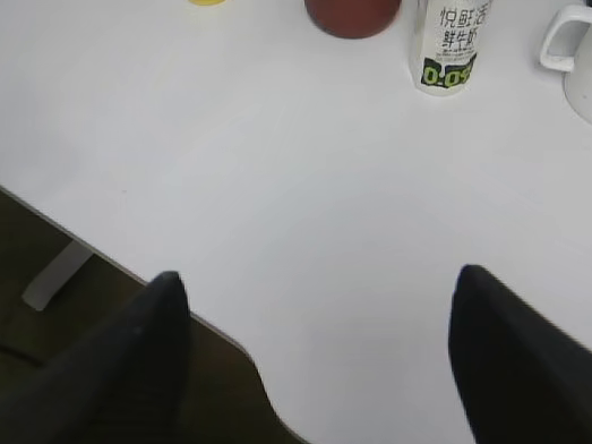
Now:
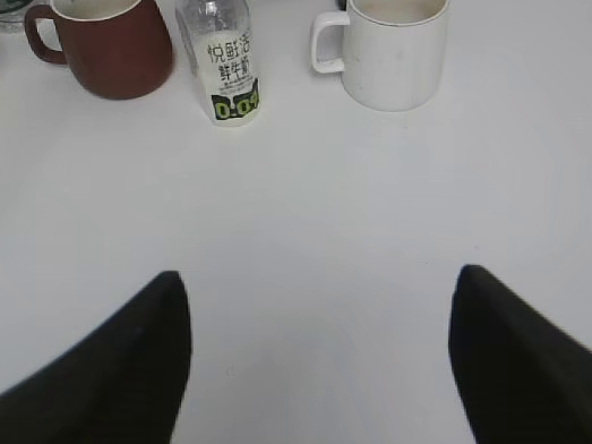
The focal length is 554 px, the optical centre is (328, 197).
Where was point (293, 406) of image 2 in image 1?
[404, 386]
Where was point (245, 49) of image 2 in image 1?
[478, 20]
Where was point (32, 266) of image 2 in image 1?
[217, 164]
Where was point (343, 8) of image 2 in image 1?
out of view
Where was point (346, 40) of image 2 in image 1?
[587, 40]
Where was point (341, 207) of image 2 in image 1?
[517, 213]
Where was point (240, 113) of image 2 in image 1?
[446, 84]
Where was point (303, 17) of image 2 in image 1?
[545, 3]
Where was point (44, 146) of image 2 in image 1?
[259, 59]
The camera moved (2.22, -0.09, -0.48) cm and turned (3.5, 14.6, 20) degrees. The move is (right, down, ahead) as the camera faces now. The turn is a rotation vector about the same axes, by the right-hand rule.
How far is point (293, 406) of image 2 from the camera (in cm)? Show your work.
Same point in image 1: (404, 386)
Lens distortion: small
With the camera's turn undone = (404, 386) rotated by (-3.5, -14.6, -20) degrees = (331, 407)
Parallax in x = 331 - 293 = 38 px
Pixels from centre = 331 - 328 = 3 px
Depth = (focal length * move right - pixels from centre * move ahead) / parallax = (554 * 2.22 - 3 * (-0.48)) / 38 = (1229.88 - (-1.44)) / 38 = 1231.32 / 38 = 32.4 cm
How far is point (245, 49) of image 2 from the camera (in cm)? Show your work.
Same point in image 1: (478, 20)
Lens distortion: small
With the camera's turn undone = (478, 20) rotated by (-3.5, -14.6, -20) degrees = (274, 45)
Parallax in x = 274 - 245 = 29 px
Pixels from centre = 274 - 328 = -54 px
Depth = (focal length * move right - pixels from centre * move ahead) / parallax = (554 * 2.22 - (-54) * (-0.48)) / 29 = (1229.88 - 25.92) / 29 = 1203.96 / 29 = 41.5 cm
